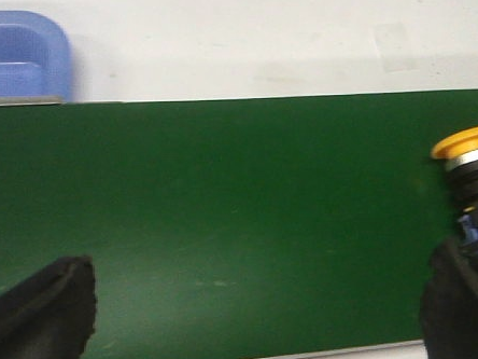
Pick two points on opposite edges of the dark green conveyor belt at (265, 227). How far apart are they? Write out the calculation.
Actual span: about 14.7 cm
Endpoints: (260, 100), (270, 355)
Span in pixels = sqrt((270 - 260)^2 + (355 - 100)^2) = 255 px
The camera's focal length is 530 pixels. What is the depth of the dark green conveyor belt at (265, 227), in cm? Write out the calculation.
Distance = focal length * actual span / span in pixels = 530 * 14.7 / 255 = 30.6 cm
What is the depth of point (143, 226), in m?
0.283
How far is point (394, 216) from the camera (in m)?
0.305
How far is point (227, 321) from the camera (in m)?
0.269
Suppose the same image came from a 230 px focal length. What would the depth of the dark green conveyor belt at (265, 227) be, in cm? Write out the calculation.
Distance = focal length * actual span / span in pixels = 230 * 14.7 / 255 = 13.3 cm
